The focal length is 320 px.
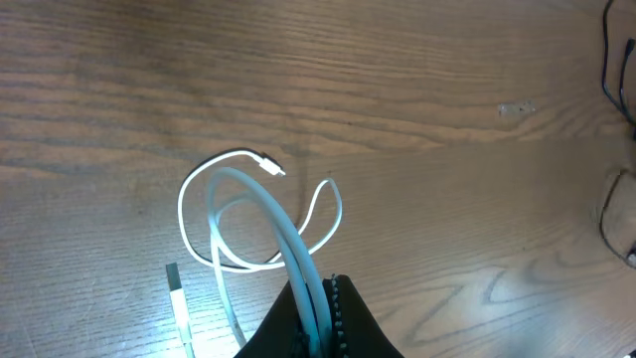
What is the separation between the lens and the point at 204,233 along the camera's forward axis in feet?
0.880

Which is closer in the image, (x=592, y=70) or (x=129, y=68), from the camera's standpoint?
(x=129, y=68)

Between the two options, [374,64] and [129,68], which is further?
[374,64]

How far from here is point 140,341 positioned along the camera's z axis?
251 mm

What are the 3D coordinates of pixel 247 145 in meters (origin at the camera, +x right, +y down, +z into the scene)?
(-0.063, -0.029, 0.281)

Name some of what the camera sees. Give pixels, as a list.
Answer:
- white cable (260,203)

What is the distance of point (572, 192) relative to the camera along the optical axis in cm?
52.1

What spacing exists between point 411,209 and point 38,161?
0.336 meters

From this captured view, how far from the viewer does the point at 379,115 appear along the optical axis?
341mm

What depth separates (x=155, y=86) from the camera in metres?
0.246

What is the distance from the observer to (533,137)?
0.465 m

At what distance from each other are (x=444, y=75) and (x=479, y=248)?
0.228 m

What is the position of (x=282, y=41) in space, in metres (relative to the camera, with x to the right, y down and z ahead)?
(-0.034, -0.124, 0.290)

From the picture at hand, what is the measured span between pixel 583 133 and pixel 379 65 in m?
0.421

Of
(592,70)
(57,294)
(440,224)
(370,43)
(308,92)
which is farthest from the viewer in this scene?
(592,70)

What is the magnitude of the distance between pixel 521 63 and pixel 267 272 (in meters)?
0.436

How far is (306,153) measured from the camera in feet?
1.005

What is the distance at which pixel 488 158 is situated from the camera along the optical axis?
0.423 m
